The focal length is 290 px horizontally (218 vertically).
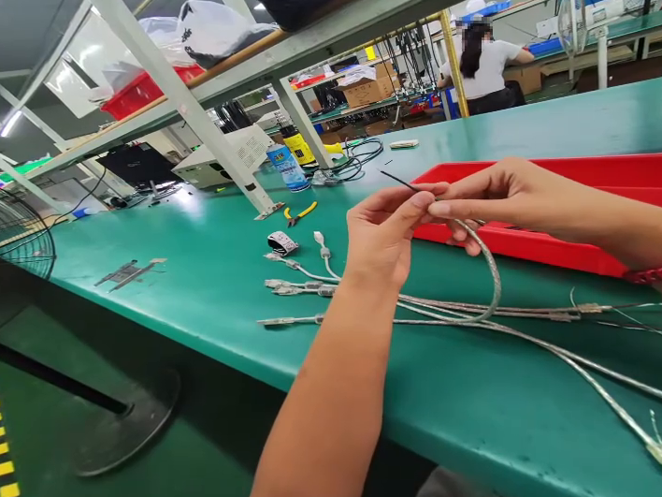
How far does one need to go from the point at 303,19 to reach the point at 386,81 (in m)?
3.186

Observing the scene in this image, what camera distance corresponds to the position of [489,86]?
6.343ft

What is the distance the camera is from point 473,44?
1815mm

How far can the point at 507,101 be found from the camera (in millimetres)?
2154

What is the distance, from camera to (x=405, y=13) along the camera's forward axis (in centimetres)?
51.9

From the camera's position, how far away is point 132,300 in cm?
63.8

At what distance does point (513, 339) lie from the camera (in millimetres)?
288

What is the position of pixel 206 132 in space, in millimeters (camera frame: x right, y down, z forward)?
(-292, -362, 636)

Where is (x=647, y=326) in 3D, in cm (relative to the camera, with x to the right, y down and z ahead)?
(26.6, 8.4, 26.0)

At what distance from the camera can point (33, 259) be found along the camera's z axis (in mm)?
1534

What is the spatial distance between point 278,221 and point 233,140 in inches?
34.49

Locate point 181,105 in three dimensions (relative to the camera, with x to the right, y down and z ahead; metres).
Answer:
(-0.329, -0.419, 0.586)

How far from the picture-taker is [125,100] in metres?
0.747

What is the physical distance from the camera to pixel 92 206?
2.319 meters
